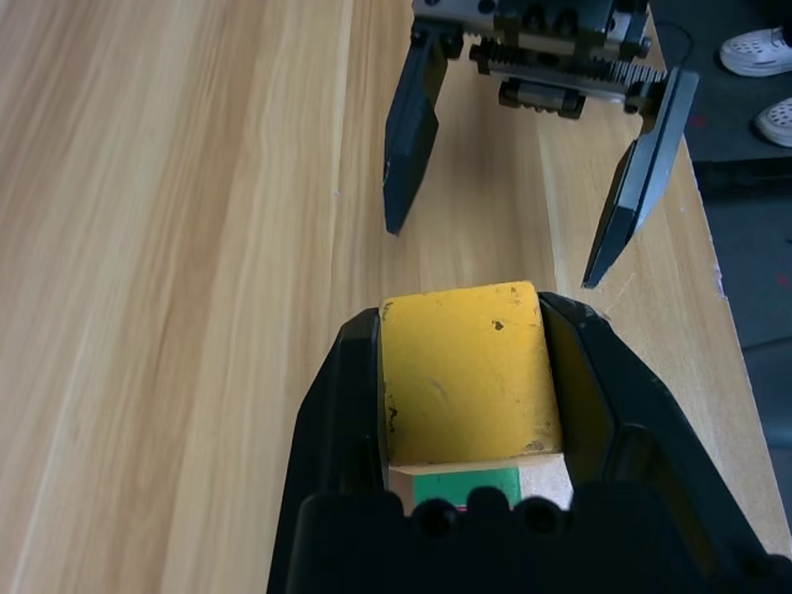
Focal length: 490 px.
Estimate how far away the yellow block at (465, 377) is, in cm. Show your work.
True span ≈ 3.8 cm
Opposite edges: (455, 290), (476, 462)
Span in the image = √((476 - 455)² + (462 - 290)²) = 173 px
Distance from the camera = focal length · true span / span in the image = 490 · 3.8 / 173 = 10.8 cm
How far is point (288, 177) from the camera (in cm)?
34.7
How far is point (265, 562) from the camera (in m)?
0.252
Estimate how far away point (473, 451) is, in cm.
10.3
